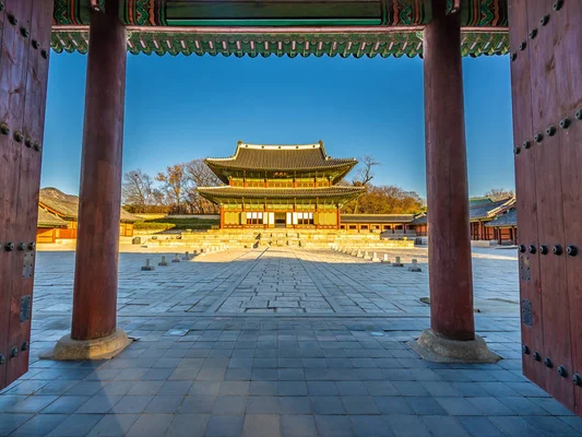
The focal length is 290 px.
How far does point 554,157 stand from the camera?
1.65 meters

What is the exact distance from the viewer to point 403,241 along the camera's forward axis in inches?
993

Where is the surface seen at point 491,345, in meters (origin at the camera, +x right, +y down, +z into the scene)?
(2.05, 1.31, 3.13)

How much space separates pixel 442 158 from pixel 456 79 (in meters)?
0.79

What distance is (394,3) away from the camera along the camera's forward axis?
9.32 ft

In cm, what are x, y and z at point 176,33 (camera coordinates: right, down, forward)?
(-130, -209, 326)

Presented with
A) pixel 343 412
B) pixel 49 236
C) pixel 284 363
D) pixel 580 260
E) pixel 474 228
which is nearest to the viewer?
pixel 580 260

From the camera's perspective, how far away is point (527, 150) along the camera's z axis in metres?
1.88

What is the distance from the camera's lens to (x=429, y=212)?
9.60ft

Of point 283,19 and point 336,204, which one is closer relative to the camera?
point 283,19

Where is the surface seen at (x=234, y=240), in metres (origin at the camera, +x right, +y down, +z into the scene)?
(-4.63, 1.82, 23.52)

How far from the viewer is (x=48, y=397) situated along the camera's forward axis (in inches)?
76.8

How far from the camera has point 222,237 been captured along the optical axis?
24.7m

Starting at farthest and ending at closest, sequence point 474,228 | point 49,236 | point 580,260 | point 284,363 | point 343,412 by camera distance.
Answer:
point 474,228 > point 49,236 > point 284,363 > point 343,412 > point 580,260

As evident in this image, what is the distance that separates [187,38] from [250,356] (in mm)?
3545

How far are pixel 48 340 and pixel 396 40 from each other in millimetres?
5121

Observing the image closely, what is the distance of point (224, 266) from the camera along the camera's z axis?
10.6m

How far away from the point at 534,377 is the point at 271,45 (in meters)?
3.88

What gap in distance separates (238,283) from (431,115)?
5.37 metres

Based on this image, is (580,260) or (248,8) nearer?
(580,260)

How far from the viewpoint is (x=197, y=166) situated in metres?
43.7

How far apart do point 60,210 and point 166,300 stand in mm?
27959

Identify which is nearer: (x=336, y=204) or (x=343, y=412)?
(x=343, y=412)
